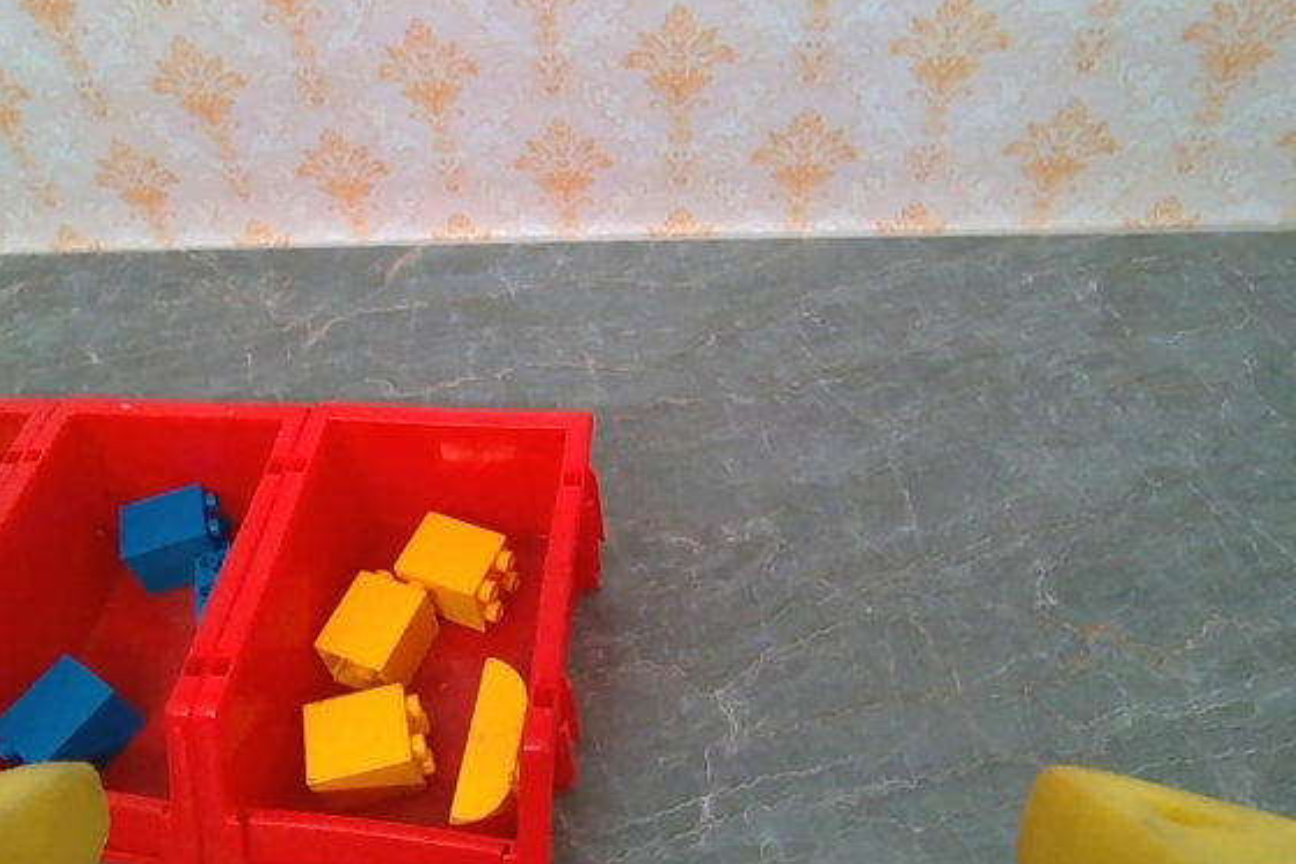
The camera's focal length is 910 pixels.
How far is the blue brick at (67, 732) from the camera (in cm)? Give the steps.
True size ≈ 4.0 cm
Edges: (28, 693), (100, 765)
Apparent size = √((100 - 28)² + (765 - 693)²) = 102 px
Distance from the camera = focal length · true size / apparent size = 910 · 4.0 / 102 = 35.7 cm
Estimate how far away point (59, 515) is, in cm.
39.2
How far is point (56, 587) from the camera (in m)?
0.39
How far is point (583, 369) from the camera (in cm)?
49.1
